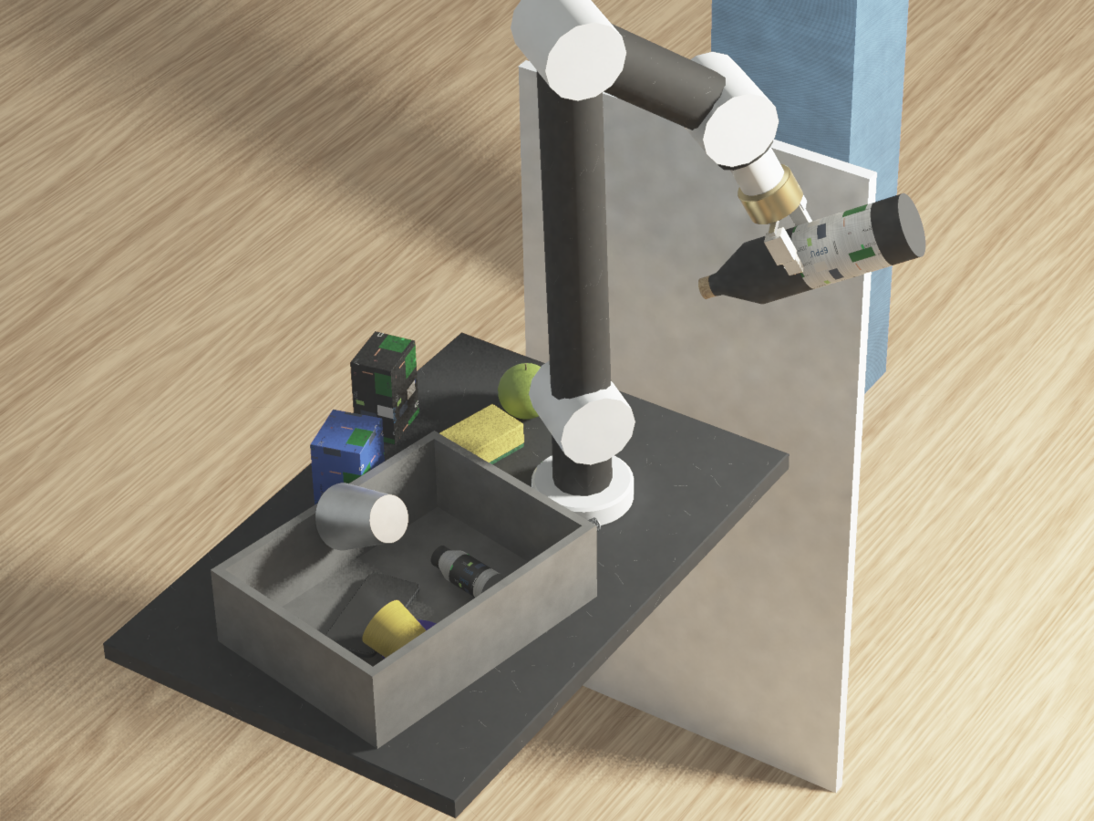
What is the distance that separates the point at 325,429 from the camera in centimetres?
409.8

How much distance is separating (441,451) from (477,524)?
11.1cm

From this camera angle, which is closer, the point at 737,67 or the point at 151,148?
the point at 737,67

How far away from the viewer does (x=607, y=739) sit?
4998mm

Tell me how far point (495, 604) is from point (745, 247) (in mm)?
623

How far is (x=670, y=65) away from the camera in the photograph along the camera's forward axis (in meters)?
3.867

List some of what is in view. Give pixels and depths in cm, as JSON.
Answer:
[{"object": "phone", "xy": [366, 608], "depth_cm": 401.9}, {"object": "box", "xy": [387, 383], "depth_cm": 426.5}]

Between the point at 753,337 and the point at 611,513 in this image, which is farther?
the point at 753,337

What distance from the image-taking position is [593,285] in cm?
396.8

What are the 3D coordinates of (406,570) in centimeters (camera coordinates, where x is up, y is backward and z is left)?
(-21.3, -409.9, 18.8)

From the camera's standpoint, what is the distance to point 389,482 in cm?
410.4

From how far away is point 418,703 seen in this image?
3853 millimetres

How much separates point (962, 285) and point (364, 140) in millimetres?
1326

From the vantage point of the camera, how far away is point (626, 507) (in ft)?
13.739

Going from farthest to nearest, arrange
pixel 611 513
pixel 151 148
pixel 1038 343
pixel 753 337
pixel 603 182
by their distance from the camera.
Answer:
pixel 151 148
pixel 1038 343
pixel 753 337
pixel 611 513
pixel 603 182

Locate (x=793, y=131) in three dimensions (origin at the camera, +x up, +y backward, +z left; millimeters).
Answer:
(485, -5354, -429)

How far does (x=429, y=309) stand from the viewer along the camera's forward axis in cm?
598.4

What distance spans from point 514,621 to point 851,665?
1.326 metres
